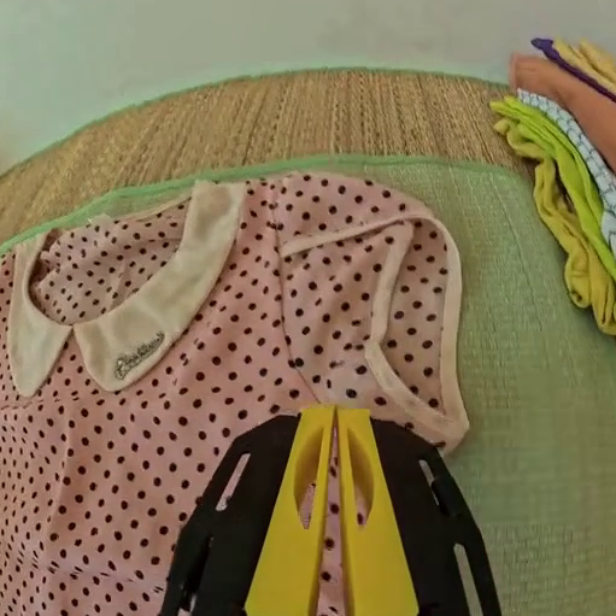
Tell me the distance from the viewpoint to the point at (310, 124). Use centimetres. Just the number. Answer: 31.9
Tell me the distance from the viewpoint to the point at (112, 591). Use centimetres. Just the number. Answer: 13.3
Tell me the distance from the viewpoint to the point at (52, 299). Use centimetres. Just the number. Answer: 25.2
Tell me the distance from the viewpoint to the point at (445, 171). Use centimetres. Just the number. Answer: 26.5
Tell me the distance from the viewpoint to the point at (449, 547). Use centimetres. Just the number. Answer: 5.6
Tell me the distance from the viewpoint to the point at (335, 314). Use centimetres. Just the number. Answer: 20.4
